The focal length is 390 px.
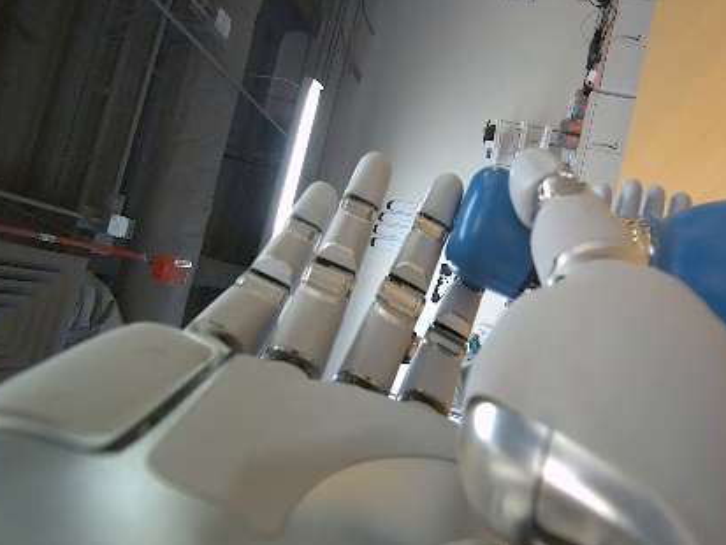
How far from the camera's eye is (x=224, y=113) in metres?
2.652

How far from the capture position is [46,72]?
2.617 meters

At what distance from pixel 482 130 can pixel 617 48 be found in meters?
1.153

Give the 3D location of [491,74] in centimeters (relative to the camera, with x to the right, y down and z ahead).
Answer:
(118.2, -165.4, 347.0)

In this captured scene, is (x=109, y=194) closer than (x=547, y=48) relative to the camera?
Yes

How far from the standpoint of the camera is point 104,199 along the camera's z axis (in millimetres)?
2511

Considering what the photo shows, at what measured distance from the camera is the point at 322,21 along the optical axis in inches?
146.28

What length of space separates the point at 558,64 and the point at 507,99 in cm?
50.1

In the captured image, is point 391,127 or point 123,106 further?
point 391,127

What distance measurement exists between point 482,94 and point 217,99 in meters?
2.229

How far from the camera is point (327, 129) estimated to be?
3.883 metres

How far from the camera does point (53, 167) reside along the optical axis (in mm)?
2720

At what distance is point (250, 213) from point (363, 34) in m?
1.917

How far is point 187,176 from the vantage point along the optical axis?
2.556 meters

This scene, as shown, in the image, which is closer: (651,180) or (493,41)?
(651,180)

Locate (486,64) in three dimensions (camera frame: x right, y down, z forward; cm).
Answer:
(113.8, -174.6, 349.0)

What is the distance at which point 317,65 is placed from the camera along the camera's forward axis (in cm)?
367.5
